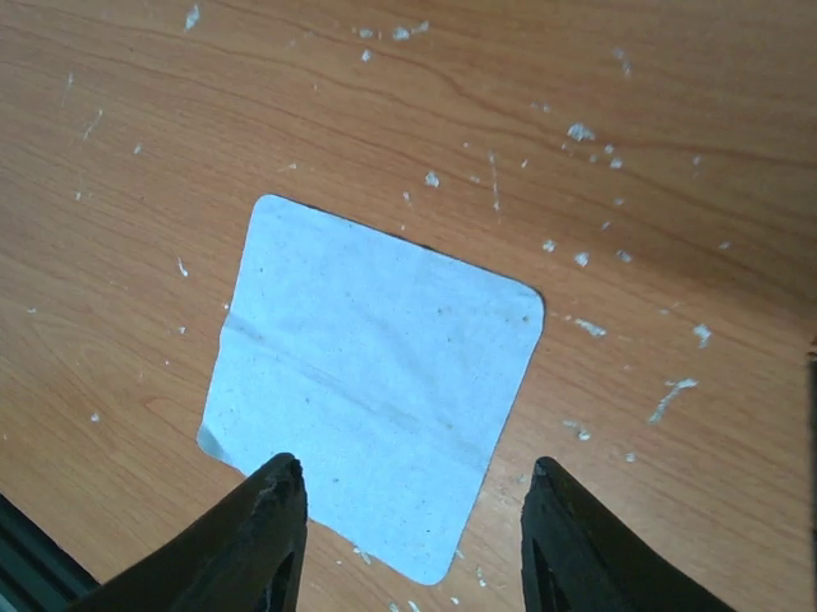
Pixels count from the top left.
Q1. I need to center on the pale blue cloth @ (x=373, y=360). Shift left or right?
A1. left

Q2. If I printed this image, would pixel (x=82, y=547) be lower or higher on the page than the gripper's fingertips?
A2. lower

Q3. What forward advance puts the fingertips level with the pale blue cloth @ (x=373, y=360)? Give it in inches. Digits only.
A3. 4

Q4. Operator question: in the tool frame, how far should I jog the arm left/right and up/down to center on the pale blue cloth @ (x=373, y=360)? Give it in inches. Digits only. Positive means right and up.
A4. (-1, -2)

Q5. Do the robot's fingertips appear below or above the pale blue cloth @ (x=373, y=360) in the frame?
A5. below

